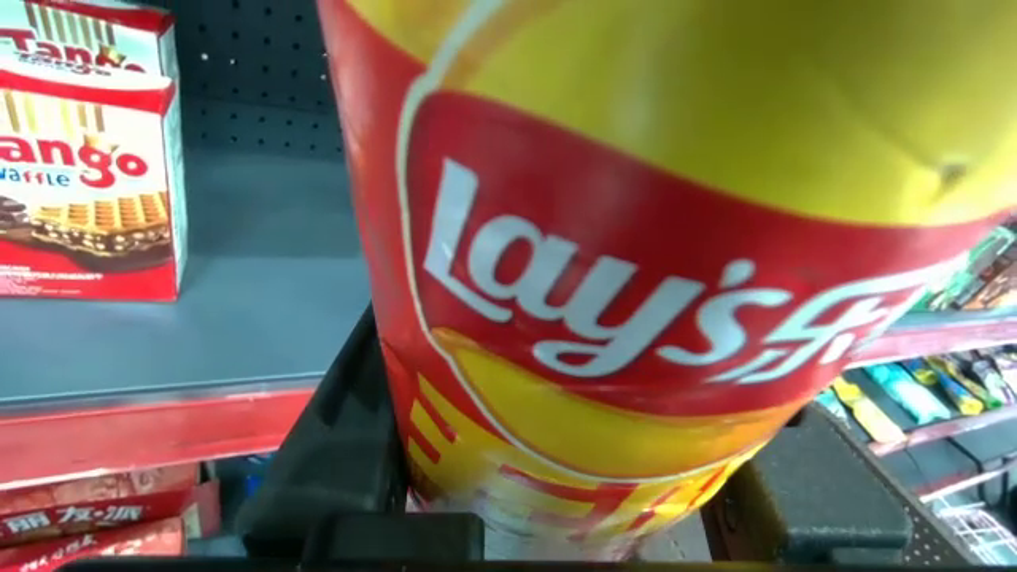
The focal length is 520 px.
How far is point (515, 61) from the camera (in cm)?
3.7
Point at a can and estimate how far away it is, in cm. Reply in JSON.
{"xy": [676, 181], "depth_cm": 3.9}
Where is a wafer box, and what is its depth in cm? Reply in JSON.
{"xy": [92, 215], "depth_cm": 29.2}
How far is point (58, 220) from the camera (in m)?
0.286
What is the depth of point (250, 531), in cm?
7.0
